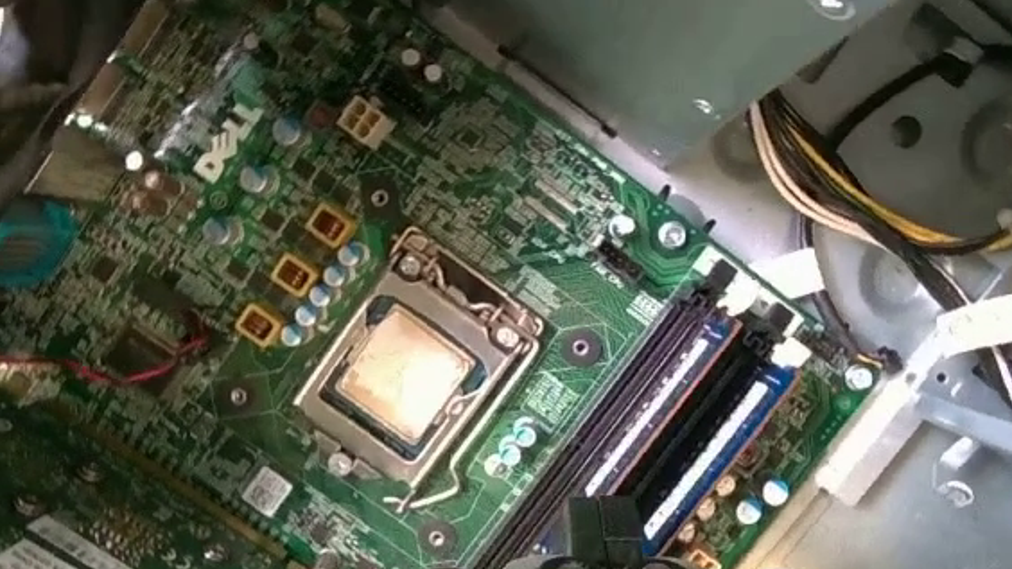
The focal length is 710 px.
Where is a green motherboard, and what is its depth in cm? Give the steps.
Position in the image: (332, 180)
Edge pixels: (78, 206), (501, 527)
Size in pixels = √((501 − 78)² + (527 − 206)²) = 531 px
True size ≈ 16.1 cm
Depth = focal length × true size ÷ size in pixels = 710 × 16.1 ÷ 531 = 21.5 cm
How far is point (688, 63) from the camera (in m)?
0.13
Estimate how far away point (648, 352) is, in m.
0.21
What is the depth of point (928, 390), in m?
0.22
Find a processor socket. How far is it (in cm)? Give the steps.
Position in the image: (408, 385)
Edge pixels: (364, 461), (483, 277)
Size in pixels = √((483 − 364)² + (461 − 277)²) = 219 px
True size ≈ 6.6 cm
Depth = focal length × true size ÷ size in pixels = 710 × 6.6 ÷ 219 = 21.4 cm
